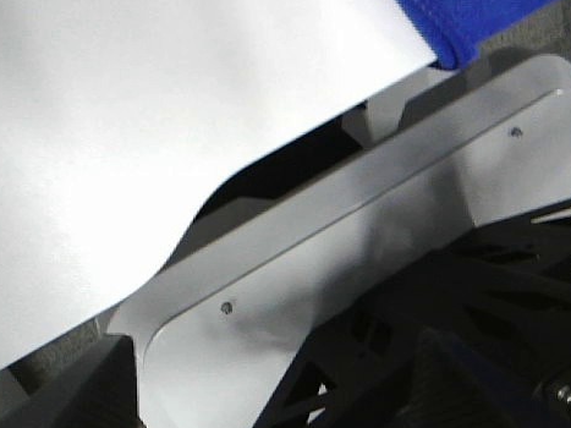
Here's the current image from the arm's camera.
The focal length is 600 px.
Q: What depth does the camera see the surface at [165, 226] at? Say it as you would aloud.
A: twenty-two centimetres
Q: What depth does the camera see the surface at [162, 201] at? Say it as you would aloud.
A: twenty-one centimetres
Q: What depth does the camera see the surface at [48, 39] at? Say it as you would aloud.
A: eighteen centimetres
Q: What depth does the camera see the surface at [132, 143] at? Say it as you would aloud.
A: twenty centimetres
Q: What depth does the camera see the surface at [416, 132] at? Say it as you would aloud.
A: forty-eight centimetres
